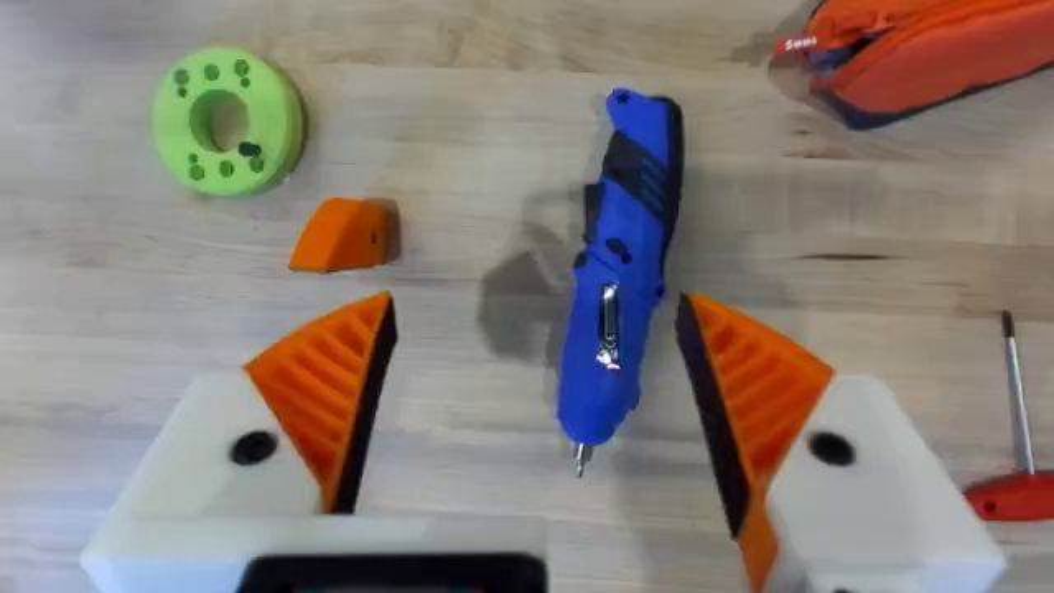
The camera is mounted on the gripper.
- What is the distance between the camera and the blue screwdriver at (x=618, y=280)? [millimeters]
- 335 millimeters.
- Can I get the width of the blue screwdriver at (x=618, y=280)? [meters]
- 0.054 meters.
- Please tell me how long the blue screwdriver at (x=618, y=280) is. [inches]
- 8.9 inches.
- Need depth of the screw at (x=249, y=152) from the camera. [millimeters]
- 356 millimeters.
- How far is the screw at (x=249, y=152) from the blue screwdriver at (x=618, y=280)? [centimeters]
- 22.9 centimeters.
